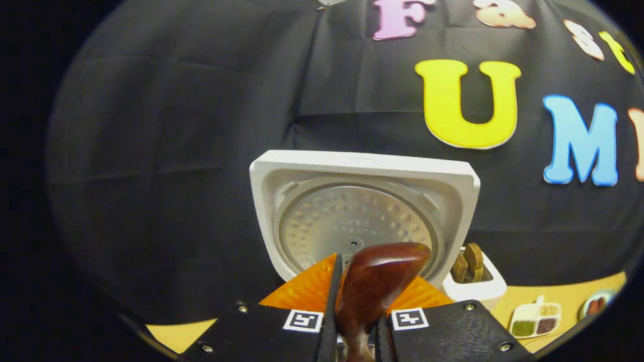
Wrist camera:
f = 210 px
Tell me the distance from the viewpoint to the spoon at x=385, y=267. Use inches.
~2.4 in
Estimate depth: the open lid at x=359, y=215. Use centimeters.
~19.2 cm
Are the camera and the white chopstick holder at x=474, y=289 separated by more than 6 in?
yes
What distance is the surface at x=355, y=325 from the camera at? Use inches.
~2.7 in
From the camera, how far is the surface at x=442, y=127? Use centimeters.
~49.6 cm
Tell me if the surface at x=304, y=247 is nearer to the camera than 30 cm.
yes
